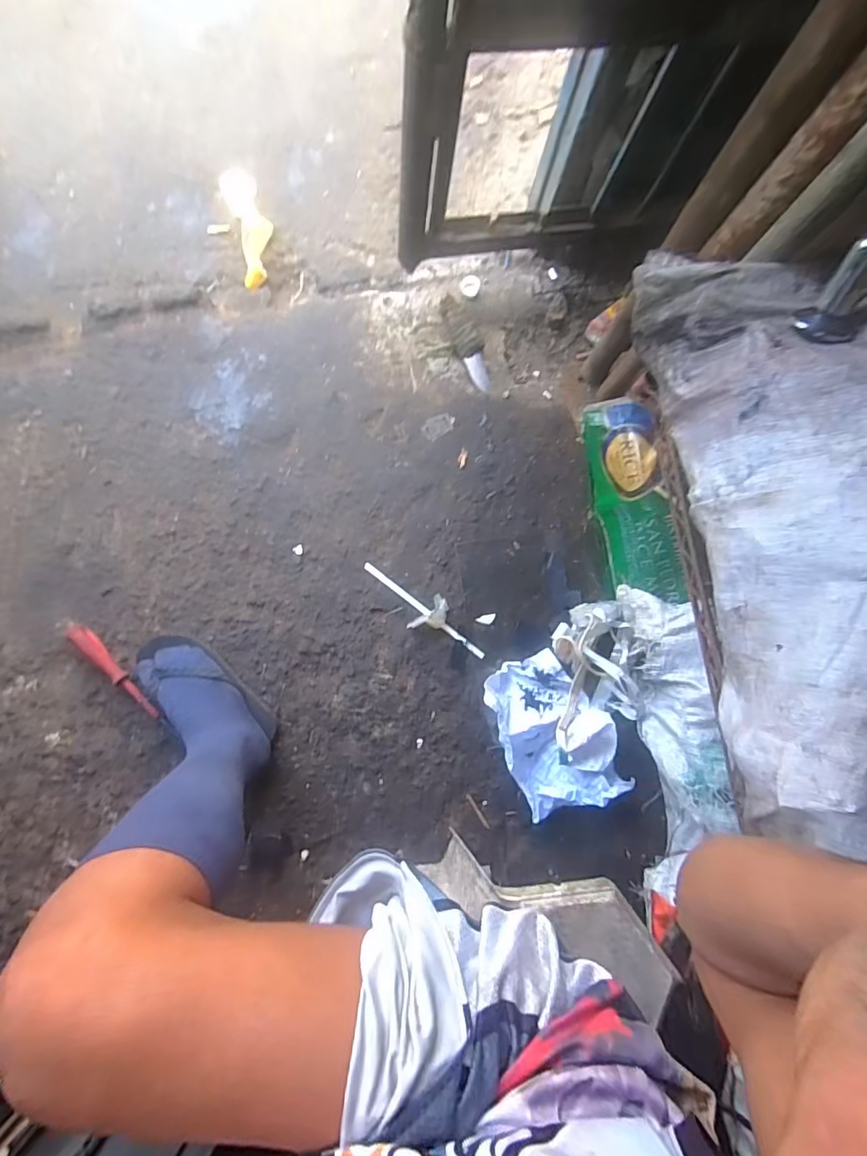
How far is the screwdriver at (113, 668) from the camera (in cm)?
80.6
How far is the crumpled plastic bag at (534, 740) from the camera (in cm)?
79.0
